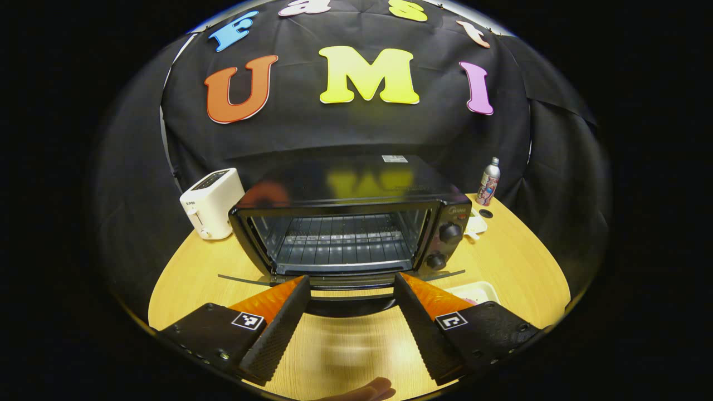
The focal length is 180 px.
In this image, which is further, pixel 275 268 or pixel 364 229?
pixel 364 229

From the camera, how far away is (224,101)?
1.239 feet

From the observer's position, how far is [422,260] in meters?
0.251

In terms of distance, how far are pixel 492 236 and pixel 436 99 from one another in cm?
51.7

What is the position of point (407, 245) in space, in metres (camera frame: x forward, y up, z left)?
(0.294, -0.081, -0.093)

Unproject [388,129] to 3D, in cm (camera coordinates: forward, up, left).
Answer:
(50.8, 26.8, -10.8)

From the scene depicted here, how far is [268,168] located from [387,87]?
49.1 centimetres

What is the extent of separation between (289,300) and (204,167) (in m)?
0.711

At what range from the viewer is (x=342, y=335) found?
19.5 cm

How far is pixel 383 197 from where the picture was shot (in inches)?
7.63

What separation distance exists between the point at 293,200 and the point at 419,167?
0.208 meters

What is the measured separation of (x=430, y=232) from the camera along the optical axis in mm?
217

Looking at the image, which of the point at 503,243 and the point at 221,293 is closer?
the point at 221,293

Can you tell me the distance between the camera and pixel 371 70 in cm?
40.0

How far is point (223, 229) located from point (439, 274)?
0.497m

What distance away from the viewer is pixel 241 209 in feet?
0.597

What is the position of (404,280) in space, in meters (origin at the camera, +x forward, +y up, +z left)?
(0.126, -0.069, -0.040)

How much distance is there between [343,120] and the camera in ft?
1.594

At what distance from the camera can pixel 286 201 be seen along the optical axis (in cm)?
19.4

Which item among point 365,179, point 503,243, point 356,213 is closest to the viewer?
point 356,213

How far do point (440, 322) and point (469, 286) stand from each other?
0.876ft

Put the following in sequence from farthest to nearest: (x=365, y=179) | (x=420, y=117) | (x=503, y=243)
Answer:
(x=420, y=117) > (x=503, y=243) > (x=365, y=179)

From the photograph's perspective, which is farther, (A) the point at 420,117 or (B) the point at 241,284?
(A) the point at 420,117
